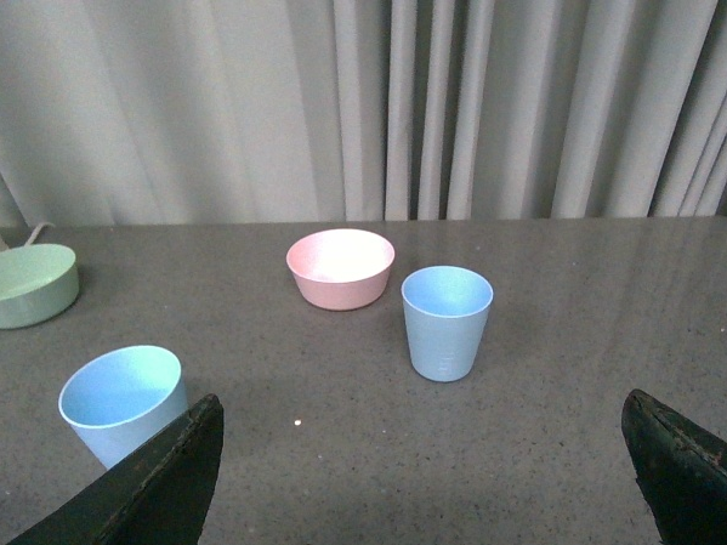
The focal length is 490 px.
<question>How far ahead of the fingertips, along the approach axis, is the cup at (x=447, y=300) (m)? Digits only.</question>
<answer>0.310</answer>
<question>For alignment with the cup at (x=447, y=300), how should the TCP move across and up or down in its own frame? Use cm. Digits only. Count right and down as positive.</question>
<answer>(5.2, 15.7)</answer>
